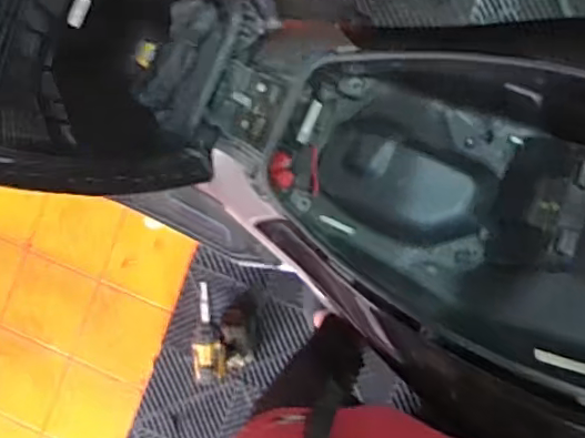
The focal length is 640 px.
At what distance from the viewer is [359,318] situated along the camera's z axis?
78.4 cm

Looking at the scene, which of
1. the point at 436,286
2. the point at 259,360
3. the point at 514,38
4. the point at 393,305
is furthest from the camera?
the point at 259,360

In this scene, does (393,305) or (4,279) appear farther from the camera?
(4,279)

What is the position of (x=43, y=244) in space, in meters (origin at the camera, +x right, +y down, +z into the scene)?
(-0.612, 0.063, 1.582)

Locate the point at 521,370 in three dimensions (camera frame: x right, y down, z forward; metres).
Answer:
(0.226, 0.150, 0.638)

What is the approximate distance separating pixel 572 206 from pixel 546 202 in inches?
1.18

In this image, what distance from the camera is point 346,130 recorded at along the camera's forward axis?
906 millimetres

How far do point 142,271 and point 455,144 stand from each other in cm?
90.1

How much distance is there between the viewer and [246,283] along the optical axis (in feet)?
4.715

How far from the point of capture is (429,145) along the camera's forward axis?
89.1 cm

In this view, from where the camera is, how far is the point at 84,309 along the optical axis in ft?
5.198

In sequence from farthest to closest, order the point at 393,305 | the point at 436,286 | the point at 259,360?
the point at 259,360 > the point at 436,286 > the point at 393,305

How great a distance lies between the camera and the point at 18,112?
53.2 cm

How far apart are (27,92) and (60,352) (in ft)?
3.958

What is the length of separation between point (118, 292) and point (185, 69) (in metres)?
0.946

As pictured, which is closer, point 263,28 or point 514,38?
point 263,28

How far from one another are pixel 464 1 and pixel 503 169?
0.670 metres

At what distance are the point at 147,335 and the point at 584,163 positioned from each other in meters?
1.097

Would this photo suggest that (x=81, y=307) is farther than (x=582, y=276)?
Yes

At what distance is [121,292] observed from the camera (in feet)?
5.102

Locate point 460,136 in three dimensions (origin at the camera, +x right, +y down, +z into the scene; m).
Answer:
(0.232, -0.114, 0.887)

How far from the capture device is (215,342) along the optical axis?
1251mm

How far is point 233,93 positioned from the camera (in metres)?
0.784
